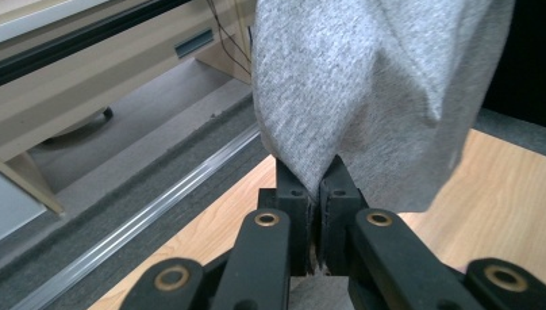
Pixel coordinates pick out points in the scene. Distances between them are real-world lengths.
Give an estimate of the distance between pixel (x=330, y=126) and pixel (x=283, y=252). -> About 48 millimeters, straight-line.
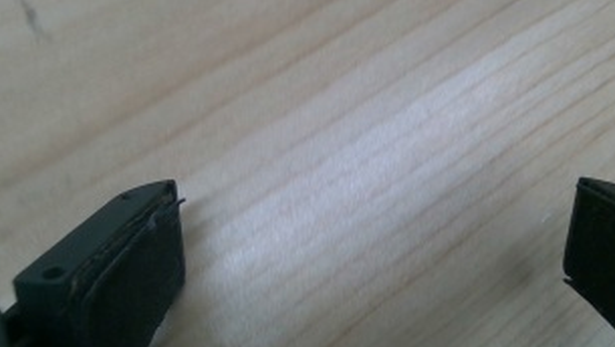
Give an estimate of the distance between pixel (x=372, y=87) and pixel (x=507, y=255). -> About 55 millimeters, straight-line.
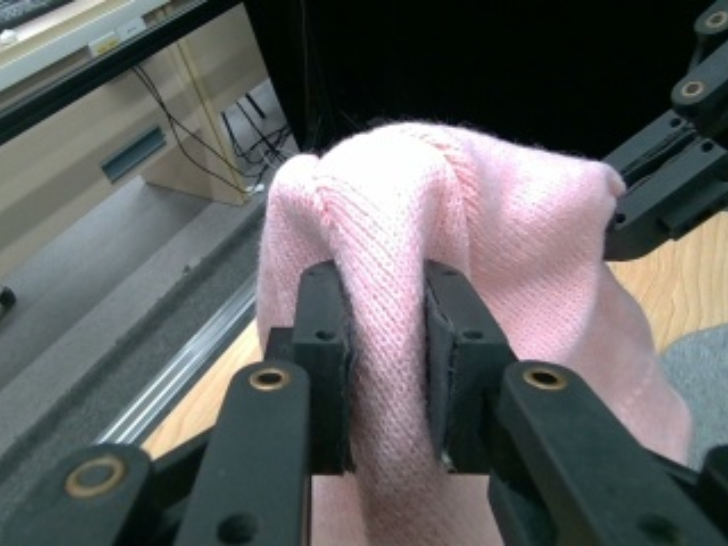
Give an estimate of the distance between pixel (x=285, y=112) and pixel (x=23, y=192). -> About 727 millimeters, straight-line.
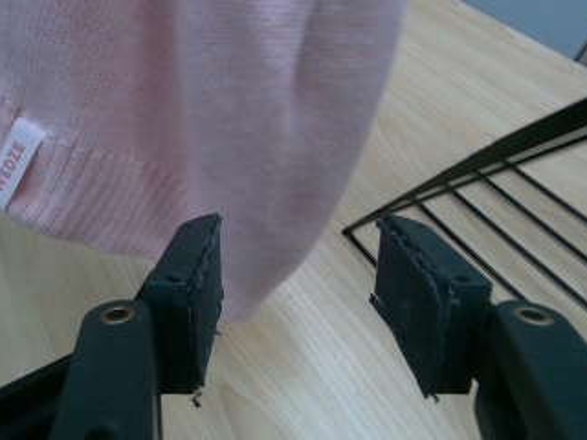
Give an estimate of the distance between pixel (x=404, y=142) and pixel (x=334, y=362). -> About 202 millimeters, straight-line.
